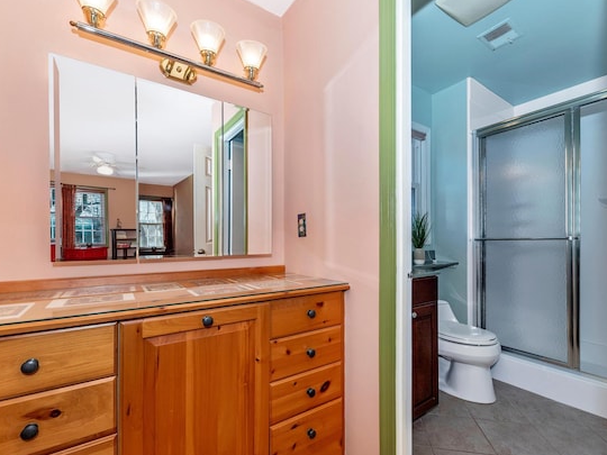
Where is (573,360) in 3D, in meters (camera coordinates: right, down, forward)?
(1.98, 0.97, 2.03)

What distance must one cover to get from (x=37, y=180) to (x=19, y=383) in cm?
85

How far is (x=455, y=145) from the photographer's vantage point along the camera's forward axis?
2.63m

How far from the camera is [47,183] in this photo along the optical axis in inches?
49.2

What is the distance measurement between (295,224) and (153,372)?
1.06 m

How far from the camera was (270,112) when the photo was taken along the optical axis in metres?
1.87

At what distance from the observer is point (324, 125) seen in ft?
5.07

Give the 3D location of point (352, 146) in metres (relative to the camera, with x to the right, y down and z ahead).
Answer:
(0.23, -0.37, 1.37)

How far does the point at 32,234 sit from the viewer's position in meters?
1.22

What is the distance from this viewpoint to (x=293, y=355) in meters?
1.19

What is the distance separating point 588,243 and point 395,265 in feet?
7.27

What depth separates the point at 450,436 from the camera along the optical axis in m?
1.58

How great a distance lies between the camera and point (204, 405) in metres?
0.98

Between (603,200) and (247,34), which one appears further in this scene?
(603,200)

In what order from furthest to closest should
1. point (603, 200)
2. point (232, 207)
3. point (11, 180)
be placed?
point (603, 200) → point (232, 207) → point (11, 180)

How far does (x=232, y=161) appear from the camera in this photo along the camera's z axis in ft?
5.59

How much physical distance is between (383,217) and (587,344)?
2.23 metres

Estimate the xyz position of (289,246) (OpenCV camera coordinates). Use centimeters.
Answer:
(-8, 12, 182)

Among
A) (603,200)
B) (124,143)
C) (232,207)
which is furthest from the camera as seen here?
(603,200)

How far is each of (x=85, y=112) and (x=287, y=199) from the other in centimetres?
104

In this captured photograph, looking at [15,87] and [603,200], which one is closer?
[15,87]

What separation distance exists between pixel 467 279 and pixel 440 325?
1.83 ft

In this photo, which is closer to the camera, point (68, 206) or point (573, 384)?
point (68, 206)
